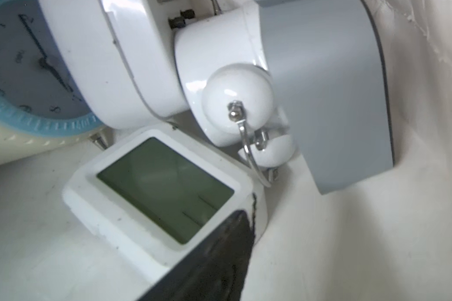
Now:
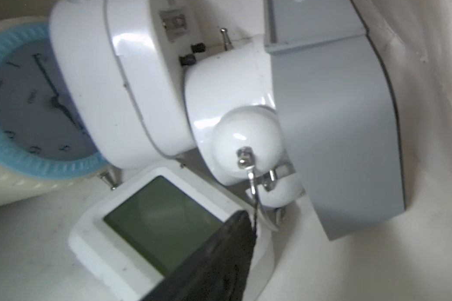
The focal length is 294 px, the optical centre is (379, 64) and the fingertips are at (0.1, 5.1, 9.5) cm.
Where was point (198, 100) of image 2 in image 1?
[189, 61]
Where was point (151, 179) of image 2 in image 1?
[144, 140]
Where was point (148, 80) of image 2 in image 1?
[138, 38]
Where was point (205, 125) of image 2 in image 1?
[197, 87]
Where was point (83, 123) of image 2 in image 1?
[74, 81]
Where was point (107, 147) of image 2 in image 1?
[99, 105]
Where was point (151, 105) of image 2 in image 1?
[141, 63]
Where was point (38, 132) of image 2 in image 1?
[28, 91]
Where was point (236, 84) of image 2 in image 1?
[226, 44]
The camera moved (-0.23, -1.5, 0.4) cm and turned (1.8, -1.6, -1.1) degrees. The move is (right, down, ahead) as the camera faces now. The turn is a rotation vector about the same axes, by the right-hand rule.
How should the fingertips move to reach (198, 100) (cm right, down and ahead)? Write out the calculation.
Match in image 1: (189, 61)
Lens distortion: small
Without the rotation = (189, 61) rotated by (-1.8, 1.6, 1.1) degrees = (200, 67)
Shift in y = 67 − 100 = -33 px
Pixels from centre = 67 − 64 = 3 px
Depth = (focal length × move down − pixels from centre × move ahead) / shift = (294 × (-1.5) − 3 × 0.4) / (-33) = (-441 − 1.2) / (-33) = -442.2 / (-33) = 13.4 cm
Right of the camera = (x − centre x) × depth / focal length = (198 − 379) × 13.4 / 294 = -8.2 cm
Down from the camera = (y − centre y) × depth / focal length = (100 − 64) × 13.4 / 294 = 1.6 cm
From the fingertips = (right, down, depth) − fingertips = (-8.2, 1.6, 13.4) − (0.1, 5.1, 9.5) = (-8.3, -3.5, 3.9) cm
If I closed now, would that point be between the fingertips? no
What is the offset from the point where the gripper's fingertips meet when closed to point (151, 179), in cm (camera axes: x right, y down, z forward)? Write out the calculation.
Match in image 1: (144, 140)
Lens distortion: small
Without the rotation = (144, 140) rotated by (-1.8, 1.6, 1.1) degrees = (154, 144)
Shift in y = 144 − 179 = -35 px
Pixels from centre = 144 − 64 = 80 px
Depth = (focal length × move down − pixels from centre × move ahead) / shift = (294 × (-1.5) − 80 × 0.4) / (-35) = (-441 − 32) / (-35) = -473 / (-35) = 13.5 cm
Right of the camera ≈ -10.5 cm
Down from the camera ≈ 5.0 cm
From the fingertips = (right, down, depth) − fingertips = (-10.5, 5.0, 13.5) − (0.1, 5.1, 9.5) = (-10.6, -0.1, 4.0) cm
If I closed now, would that point be between the fingertips? no
